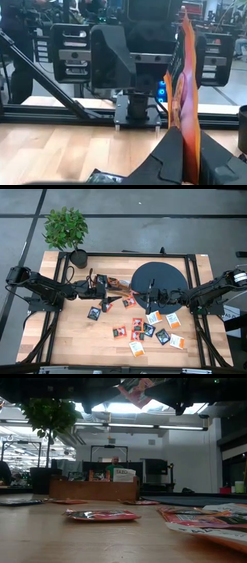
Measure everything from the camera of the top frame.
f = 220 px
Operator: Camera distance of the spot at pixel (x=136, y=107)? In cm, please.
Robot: Approx. 59.9 cm.
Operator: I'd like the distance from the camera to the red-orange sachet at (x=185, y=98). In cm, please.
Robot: Approx. 10.0 cm.
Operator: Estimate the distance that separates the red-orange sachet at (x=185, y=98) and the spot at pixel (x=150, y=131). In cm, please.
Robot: Approx. 50.8 cm.
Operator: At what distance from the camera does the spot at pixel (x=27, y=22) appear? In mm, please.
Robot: Approx. 1760 mm.
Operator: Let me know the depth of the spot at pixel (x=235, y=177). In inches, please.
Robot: Approx. 2.3 in.
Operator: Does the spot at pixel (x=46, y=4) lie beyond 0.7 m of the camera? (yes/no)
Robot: Yes.
